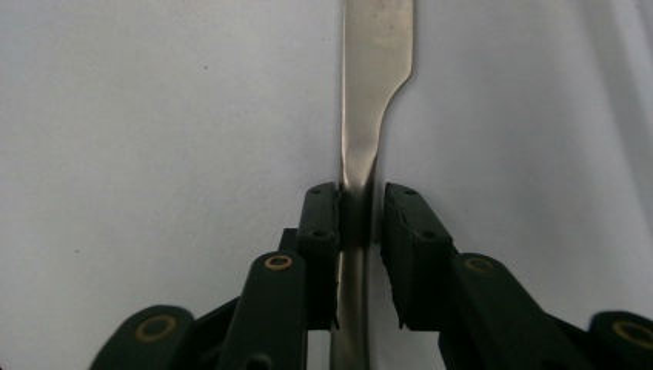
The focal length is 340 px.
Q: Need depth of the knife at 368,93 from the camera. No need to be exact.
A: ~100 mm
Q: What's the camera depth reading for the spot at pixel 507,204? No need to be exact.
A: ~108 mm
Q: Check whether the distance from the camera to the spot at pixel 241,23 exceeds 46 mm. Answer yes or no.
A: yes
